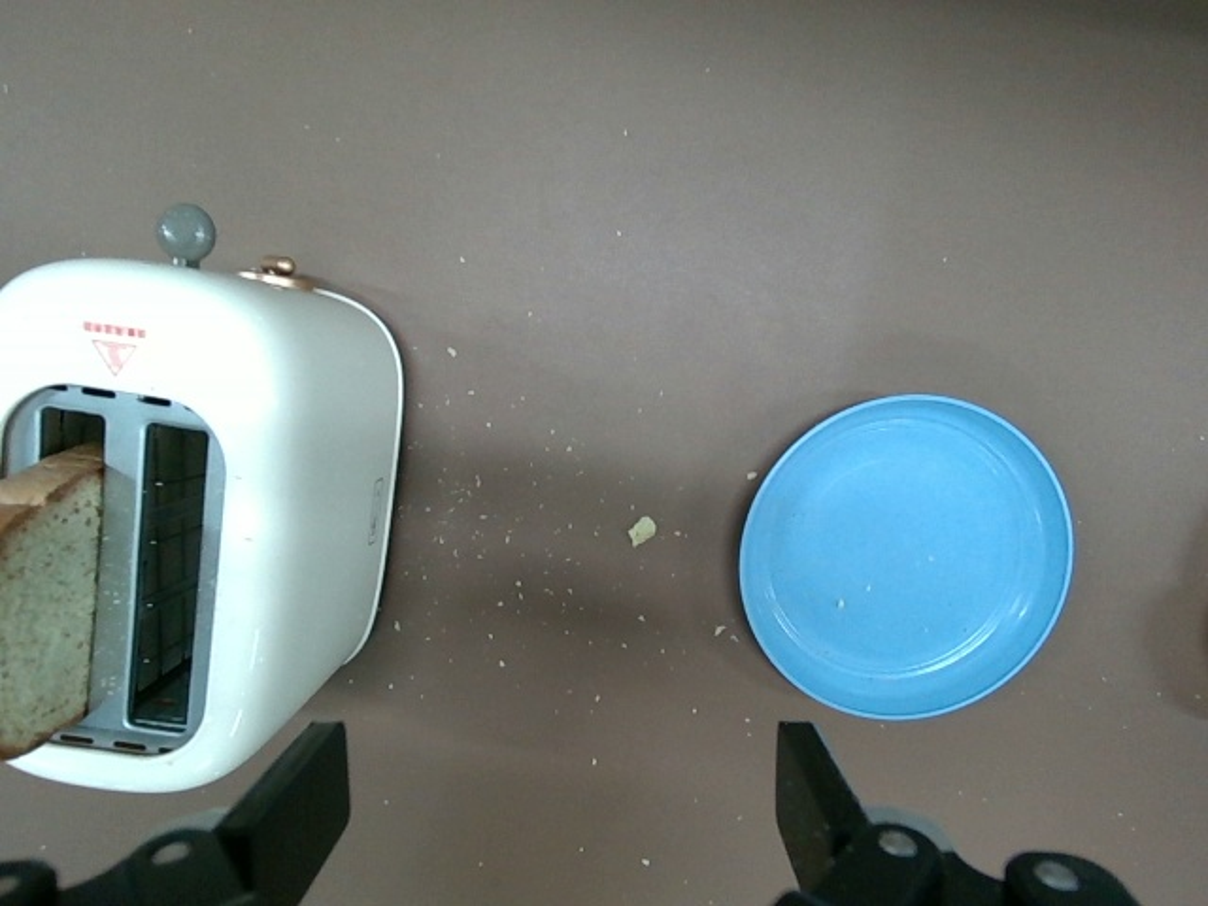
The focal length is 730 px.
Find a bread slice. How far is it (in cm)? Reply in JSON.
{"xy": [51, 499], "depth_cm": 26.3}
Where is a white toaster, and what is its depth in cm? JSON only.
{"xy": [240, 397], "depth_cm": 28.2}
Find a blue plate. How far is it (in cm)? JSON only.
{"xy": [908, 555], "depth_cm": 45.2}
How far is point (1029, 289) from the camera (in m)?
0.435
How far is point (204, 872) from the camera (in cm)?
9.8
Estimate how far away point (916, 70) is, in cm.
41.9
